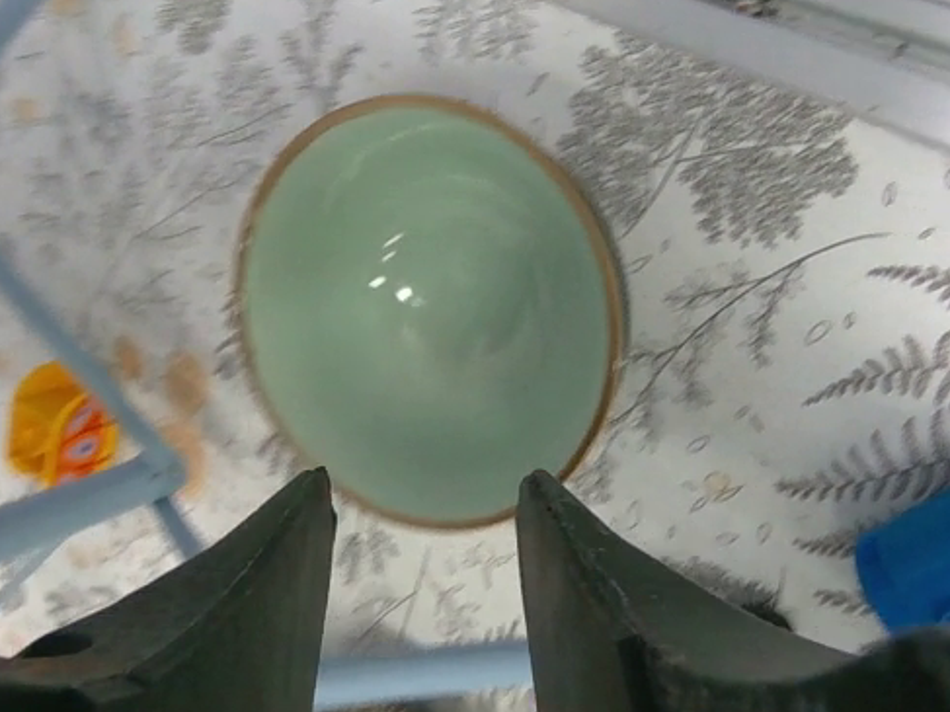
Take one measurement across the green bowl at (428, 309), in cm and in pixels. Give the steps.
Physical span ≈ 11.8 cm
Opposite edges: (262, 182), (594, 438)
Apparent span = √((594 − 262)² + (438 − 182)²) = 419 px
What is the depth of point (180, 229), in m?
0.376
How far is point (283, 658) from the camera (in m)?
0.101
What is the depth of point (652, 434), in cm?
28.7
